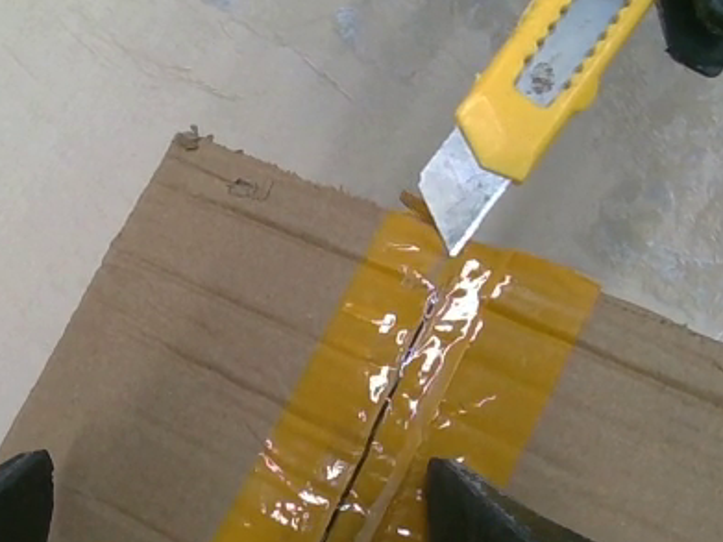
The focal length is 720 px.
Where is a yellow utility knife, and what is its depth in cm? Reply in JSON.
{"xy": [542, 78], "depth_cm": 16.6}
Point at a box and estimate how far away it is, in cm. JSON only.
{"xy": [270, 356], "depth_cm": 16.1}
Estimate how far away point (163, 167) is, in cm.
17.6
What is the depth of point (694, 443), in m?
0.148
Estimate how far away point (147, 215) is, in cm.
17.4
